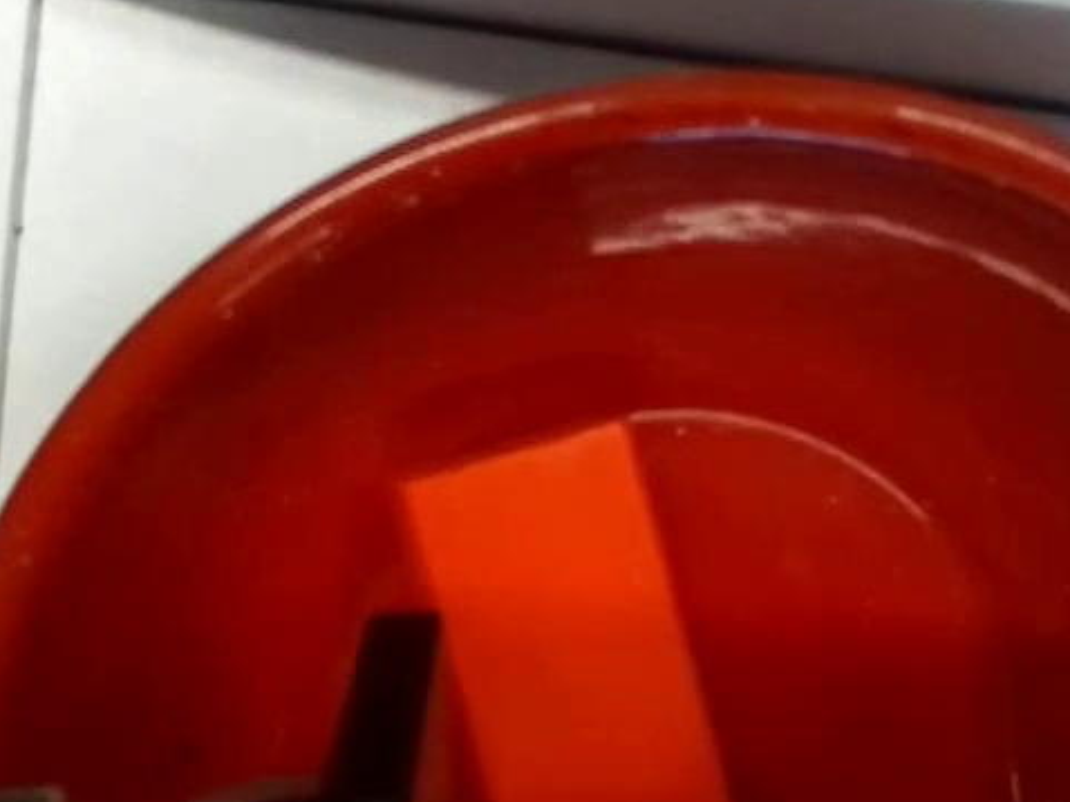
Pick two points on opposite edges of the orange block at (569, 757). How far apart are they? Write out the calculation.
Real size: about 2.9 cm
Edges: (474, 783), (710, 720)
Size in pixels = sqrt((710 - 474)^2 + (783 - 720)^2) = 244 px
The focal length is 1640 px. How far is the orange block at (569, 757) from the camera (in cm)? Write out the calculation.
Distance from the camera = focal length * real size / size in pixels = 1640 * 2.9 / 244 = 19.5 cm
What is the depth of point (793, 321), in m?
0.190
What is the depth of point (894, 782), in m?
0.208
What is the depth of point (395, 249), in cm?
16.5
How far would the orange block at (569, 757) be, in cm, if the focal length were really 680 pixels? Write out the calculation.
Distance from the camera = focal length * real size / size in pixels = 680 * 2.9 / 244 = 8.1 cm
